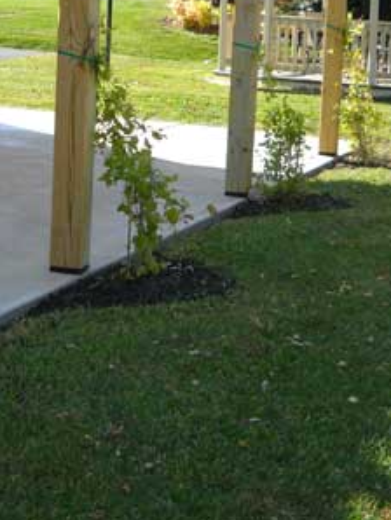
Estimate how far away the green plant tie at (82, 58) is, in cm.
678.1
